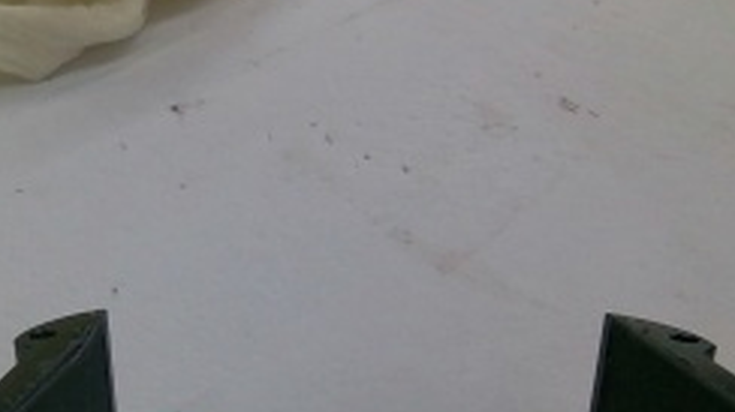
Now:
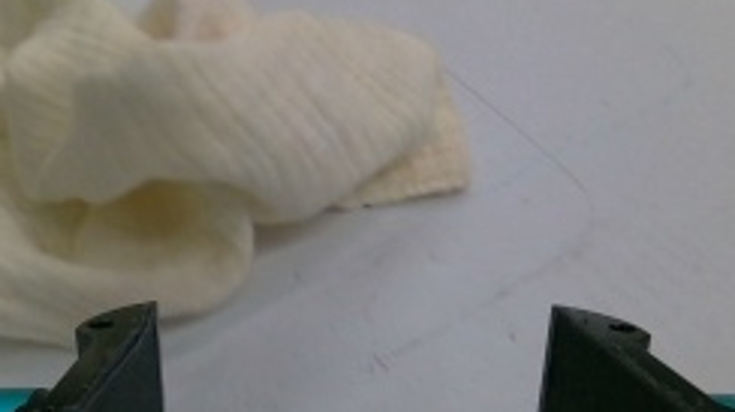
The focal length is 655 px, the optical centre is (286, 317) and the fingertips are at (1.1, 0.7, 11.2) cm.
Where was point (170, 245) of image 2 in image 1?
out of view
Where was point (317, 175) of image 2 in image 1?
out of view
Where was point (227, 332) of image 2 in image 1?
[137, 55]
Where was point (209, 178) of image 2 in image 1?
out of view
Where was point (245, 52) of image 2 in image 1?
out of view
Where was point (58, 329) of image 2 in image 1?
[15, 58]
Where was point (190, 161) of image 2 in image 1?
out of view
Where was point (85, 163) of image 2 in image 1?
out of view
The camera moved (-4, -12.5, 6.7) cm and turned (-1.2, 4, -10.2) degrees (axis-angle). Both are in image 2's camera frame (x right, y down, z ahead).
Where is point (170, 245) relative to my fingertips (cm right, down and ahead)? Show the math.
In image 1: out of view, so can't triangulate
Depth ≈ 18.4 cm
Right of the camera = (x - centre x) * depth / focal length = (170 - 286) * 18.4 / 655 = -3.3 cm
Down from the camera = (y - centre y) * depth / focal length = (245 - 317) * 18.4 / 655 = -2.0 cm
Offset = (right, down, depth) - fingertips = (-3.3, -2.0, 18.4) - (1.1, 0.7, 11.2) = (-4.4, -2.7, 7.2) cm
Would the fingertips close on that exact spot? no
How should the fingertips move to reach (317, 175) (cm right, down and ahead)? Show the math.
In image 1: out of view, so can't triangulate
Depth ≈ 18.9 cm
Right of the camera = (x - centre x) * depth / focal length = (317 - 286) * 18.9 / 655 = 0.9 cm
Down from the camera = (y - centre y) * depth / focal length = (175 - 317) * 18.9 / 655 = -4.1 cm
Offset = (right, down, depth) - fingertips = (0.9, -4.1, 18.9) - (1.1, 0.7, 11.2) = (-0.2, -4.8, 7.7) cm
Would the fingertips close on that exact spot? no
